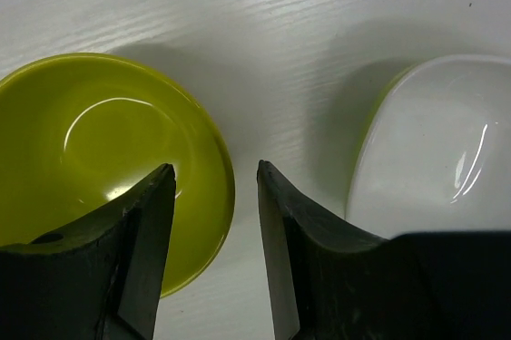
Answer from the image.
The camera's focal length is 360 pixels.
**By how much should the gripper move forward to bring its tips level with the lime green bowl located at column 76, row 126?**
3.5 centimetres more.

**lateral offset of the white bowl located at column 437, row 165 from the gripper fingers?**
Around 11.6 centimetres right.

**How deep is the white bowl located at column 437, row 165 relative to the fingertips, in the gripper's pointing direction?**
Looks like 2.3 centimetres.

